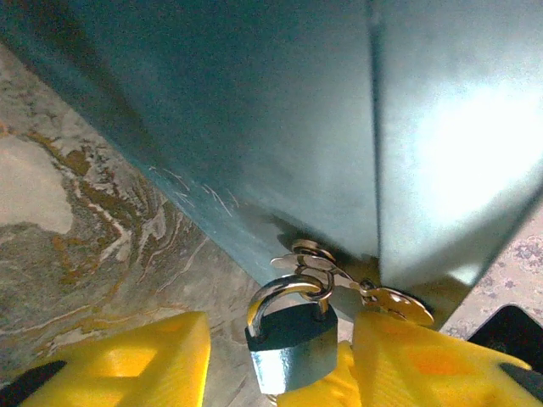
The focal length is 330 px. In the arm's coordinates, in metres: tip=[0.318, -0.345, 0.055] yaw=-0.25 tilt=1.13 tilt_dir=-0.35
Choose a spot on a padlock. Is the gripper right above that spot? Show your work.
Padlock: pixel (293, 348)
Where the gripper would land: (177, 287)
Offset right in the picture ≈ -0.007 m, after correcting for the viewing angle (in raw pixels, the point is right of the landing spot)
Offset up in the picture ≈ 0.003 m
Picture right, in the arm's axes = (cos(yaw), sin(yaw)) = (cos(-0.25), sin(-0.25)) = (0.969, -0.247)
Picture up, in the arm's axes = (-sin(yaw), cos(yaw)) = (0.247, 0.969)
Move = offset right · picture right + offset up · picture up = -0.007 · (0.969, -0.247) + 0.003 · (0.247, 0.969) = (-0.006, 0.005) m
Target = tip + move = (0.318, -0.345) + (-0.006, 0.005) = (0.312, -0.340) m
Distance to move = √((-0.006)² + 0.005²) = 0.008 m
Lined up (within 0.02 m)? 0.008 < 0.02, so yes
